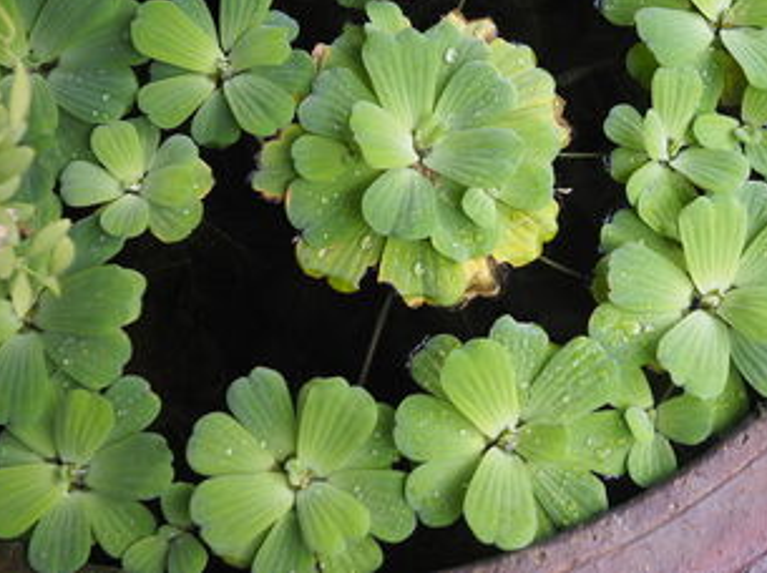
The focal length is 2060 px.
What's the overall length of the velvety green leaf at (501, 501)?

37 mm

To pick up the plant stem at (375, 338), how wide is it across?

2 mm

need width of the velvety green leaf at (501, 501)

25 mm

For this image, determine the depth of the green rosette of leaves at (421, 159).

797 mm

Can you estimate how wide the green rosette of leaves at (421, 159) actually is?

117 mm

